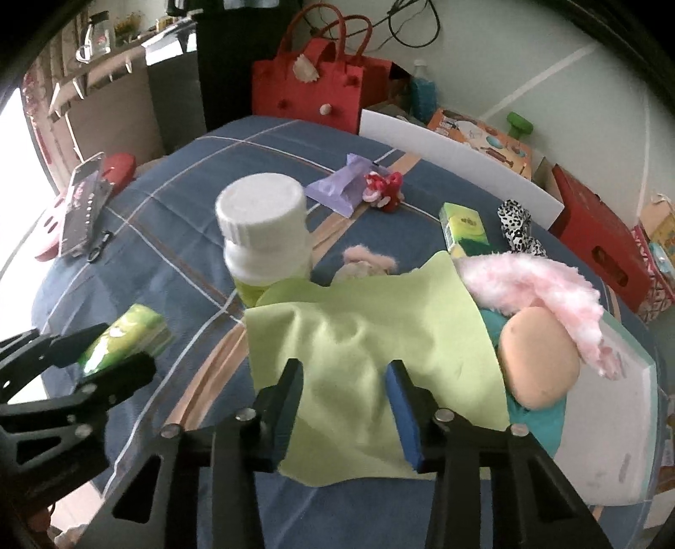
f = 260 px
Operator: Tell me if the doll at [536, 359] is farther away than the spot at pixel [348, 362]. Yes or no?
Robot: no
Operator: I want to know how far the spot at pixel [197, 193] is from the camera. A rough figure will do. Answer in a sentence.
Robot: In camera coordinates, the spot at pixel [197, 193] has a depth of 26 cm.
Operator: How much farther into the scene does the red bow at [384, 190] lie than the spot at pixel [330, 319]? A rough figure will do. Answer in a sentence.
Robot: The difference in camera distance, the red bow at [384, 190] minus the spot at pixel [330, 319], is 11 cm.
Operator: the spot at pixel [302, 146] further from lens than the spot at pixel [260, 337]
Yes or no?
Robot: yes
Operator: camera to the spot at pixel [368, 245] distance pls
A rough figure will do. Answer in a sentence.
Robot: From where the picture was taken, the spot at pixel [368, 245] is about 24 cm away.
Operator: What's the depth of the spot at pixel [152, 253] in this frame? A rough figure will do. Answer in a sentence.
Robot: From the lens, the spot at pixel [152, 253] is about 22 cm away.
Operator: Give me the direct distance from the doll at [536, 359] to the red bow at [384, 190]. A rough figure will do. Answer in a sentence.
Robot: The Euclidean distance from the doll at [536, 359] to the red bow at [384, 190] measures 22 cm.
